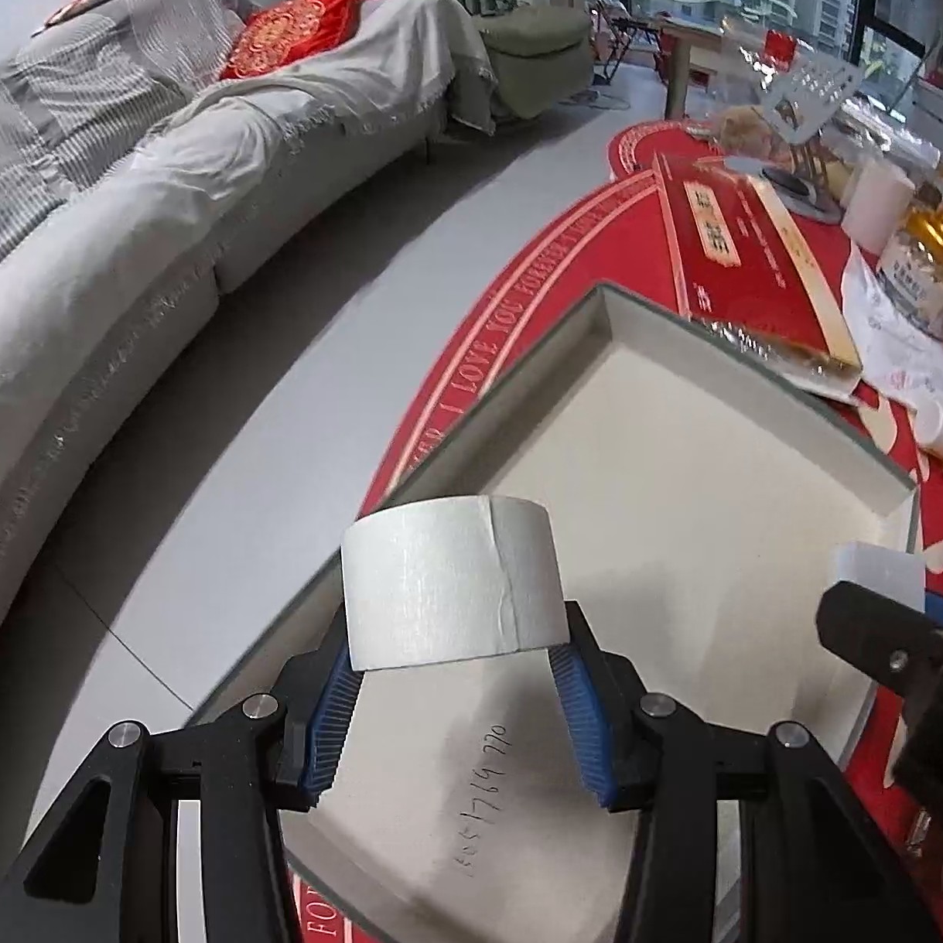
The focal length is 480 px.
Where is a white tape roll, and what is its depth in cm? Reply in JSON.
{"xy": [445, 580], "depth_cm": 8.0}
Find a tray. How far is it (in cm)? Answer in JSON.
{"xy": [698, 489], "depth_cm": 20.0}
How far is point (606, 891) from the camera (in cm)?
12.5
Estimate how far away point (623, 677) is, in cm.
8.3
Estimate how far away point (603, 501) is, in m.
0.201
